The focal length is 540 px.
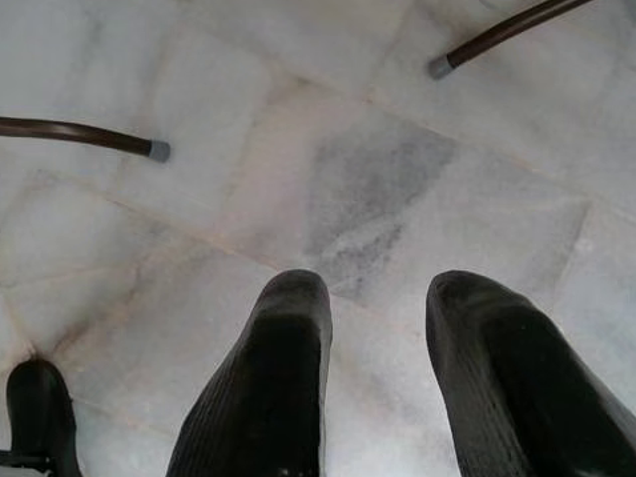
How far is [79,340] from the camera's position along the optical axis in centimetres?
65.1

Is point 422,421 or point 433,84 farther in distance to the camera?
point 433,84

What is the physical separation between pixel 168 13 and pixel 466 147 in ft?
1.474

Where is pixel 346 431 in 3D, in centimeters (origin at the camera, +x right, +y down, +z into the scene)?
(3.4, 22.7, 63.0)

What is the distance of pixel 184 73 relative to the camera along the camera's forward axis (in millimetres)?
728

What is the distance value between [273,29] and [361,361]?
18.12 inches

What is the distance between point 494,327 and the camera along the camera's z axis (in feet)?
0.234

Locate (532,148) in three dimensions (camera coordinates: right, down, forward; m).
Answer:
(0.278, -0.116, 0.706)

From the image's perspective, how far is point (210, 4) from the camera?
0.752 m

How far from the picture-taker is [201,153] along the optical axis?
70.3 cm

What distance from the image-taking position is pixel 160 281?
26.23 inches

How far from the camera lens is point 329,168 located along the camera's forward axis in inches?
27.51

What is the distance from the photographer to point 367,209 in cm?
68.7

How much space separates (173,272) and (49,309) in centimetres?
16.2

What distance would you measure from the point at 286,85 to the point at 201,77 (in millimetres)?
117

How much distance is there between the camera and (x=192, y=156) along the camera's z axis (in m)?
0.702

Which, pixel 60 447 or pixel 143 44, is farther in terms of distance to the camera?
pixel 143 44

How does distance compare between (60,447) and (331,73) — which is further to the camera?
(331,73)

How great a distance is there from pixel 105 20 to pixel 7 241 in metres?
0.333

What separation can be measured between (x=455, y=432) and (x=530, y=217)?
25.62 inches

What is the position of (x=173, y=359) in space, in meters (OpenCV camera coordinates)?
(-0.176, 0.147, 0.647)
